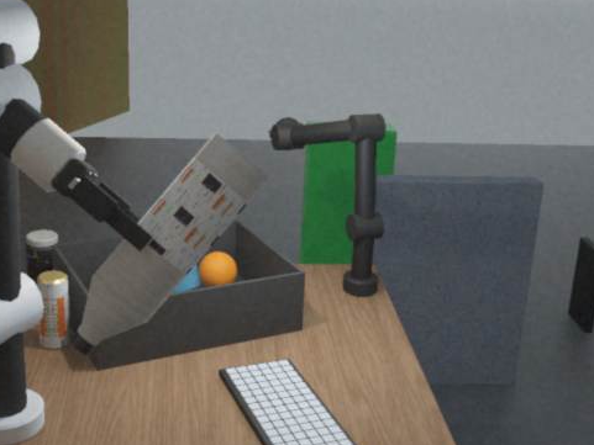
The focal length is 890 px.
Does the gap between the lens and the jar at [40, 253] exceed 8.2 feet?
Nope.
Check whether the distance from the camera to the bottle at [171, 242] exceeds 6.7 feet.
Nope.
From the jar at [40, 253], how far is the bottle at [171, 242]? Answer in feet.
2.6 feet.
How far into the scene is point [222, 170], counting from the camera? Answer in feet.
3.5 feet.
